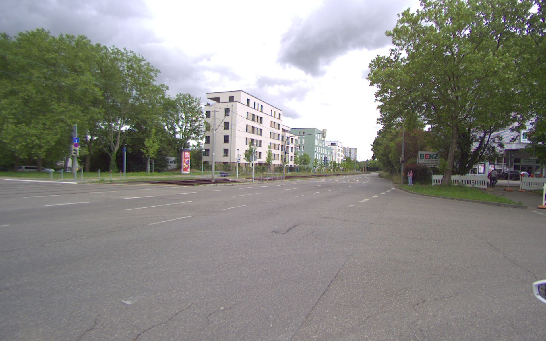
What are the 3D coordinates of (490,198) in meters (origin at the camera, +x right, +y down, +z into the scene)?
(11.13, 1.29, 14.45)

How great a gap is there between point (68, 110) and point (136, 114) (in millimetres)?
18991

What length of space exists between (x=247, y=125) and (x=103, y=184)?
1917 inches

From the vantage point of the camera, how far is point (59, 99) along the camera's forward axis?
31.5 meters

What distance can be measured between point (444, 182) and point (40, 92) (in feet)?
136

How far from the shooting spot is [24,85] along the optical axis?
29140 millimetres

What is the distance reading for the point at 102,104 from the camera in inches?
1601

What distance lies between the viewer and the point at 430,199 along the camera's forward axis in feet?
47.0

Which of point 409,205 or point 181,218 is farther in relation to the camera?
point 409,205

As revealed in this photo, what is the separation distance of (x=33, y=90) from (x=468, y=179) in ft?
143

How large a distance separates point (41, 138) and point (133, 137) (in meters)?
19.7

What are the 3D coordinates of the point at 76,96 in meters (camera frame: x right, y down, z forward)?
(-23.85, -8.80, 33.68)

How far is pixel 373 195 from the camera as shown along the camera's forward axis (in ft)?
50.4

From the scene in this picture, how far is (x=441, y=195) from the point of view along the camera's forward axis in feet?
54.8

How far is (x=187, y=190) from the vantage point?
622 inches

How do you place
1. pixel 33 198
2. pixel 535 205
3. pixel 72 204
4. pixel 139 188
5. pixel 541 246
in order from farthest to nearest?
pixel 139 188, pixel 535 205, pixel 33 198, pixel 72 204, pixel 541 246

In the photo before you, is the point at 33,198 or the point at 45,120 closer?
the point at 33,198

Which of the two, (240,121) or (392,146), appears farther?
(240,121)

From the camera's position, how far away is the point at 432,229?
6.92 meters

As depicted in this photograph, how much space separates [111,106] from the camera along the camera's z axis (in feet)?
162

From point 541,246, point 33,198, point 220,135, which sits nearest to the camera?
point 541,246

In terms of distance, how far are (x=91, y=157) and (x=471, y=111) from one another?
66287 mm

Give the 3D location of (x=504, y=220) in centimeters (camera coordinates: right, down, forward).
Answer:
(713, 143, 872)
